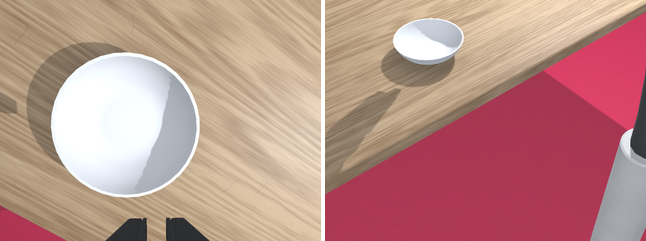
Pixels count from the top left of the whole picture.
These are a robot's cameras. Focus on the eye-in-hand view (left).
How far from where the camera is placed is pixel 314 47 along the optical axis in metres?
0.248

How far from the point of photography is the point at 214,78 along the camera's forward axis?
0.814 ft

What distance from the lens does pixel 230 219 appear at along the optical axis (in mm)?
278

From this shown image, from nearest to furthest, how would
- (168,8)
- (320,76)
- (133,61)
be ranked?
(133,61)
(168,8)
(320,76)

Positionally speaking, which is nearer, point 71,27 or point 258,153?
point 71,27

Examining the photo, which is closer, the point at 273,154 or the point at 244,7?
the point at 244,7

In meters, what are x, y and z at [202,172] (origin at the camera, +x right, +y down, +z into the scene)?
(0.049, 0.060, 0.265)

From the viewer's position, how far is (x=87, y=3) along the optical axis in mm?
229

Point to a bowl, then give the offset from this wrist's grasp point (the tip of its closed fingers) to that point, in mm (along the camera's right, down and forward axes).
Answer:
[125,124], offset (-36, -50, 131)

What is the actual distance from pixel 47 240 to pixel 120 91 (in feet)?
4.105

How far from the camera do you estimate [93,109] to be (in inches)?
9.48

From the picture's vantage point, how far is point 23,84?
0.238 m

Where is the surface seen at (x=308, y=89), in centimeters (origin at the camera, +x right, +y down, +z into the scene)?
(16.5, -3.4, 25.6)

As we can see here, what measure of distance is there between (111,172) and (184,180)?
8.4cm

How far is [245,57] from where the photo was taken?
0.246m

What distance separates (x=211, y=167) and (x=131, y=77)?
0.136 m

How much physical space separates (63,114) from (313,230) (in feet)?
1.065

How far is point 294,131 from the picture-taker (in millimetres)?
263
